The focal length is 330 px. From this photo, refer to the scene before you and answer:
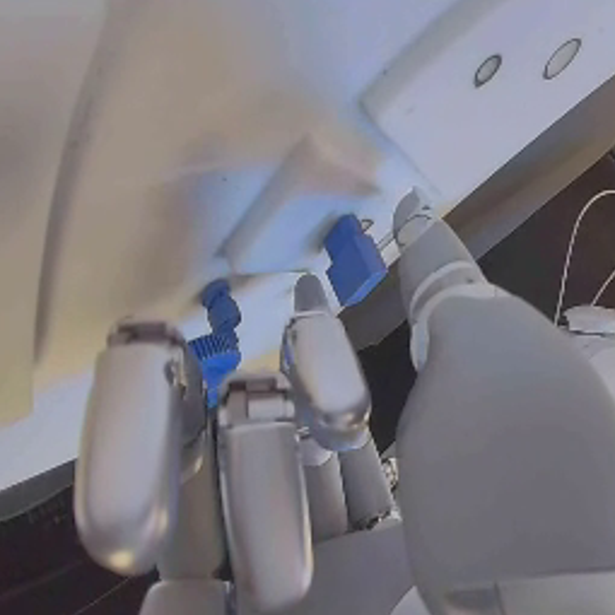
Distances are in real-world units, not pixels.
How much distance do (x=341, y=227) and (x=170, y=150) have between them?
7.7cm

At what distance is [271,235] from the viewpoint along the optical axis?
12.0 cm

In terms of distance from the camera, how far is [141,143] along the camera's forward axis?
70mm

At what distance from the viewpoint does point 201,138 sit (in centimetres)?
7.9

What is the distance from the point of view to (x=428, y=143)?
0.383 ft

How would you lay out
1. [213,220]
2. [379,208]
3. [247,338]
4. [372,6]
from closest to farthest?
[372,6], [213,220], [379,208], [247,338]

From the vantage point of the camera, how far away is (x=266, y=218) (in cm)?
11.3

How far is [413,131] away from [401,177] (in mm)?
33

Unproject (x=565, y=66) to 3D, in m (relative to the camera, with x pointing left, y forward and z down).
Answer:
(-0.112, 0.104, -0.096)

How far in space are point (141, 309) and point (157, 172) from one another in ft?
0.185

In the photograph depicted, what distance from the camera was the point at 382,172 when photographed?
12.9cm

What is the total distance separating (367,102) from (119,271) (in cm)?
8.7

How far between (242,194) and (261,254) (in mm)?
26

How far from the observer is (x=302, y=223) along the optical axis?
125 mm

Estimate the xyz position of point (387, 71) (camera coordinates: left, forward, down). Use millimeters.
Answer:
(-21, 88, -58)

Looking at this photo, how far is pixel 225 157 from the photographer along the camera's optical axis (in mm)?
89

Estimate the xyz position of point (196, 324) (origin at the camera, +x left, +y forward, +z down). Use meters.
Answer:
(0.054, 0.158, 0.006)

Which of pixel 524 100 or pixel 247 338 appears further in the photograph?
pixel 247 338

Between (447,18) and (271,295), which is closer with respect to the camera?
(447,18)

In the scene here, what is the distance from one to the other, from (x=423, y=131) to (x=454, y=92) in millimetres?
17

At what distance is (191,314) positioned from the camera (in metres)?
0.148

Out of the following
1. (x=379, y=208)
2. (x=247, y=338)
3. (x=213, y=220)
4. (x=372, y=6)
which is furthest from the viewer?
(x=247, y=338)

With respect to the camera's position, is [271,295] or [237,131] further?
[271,295]
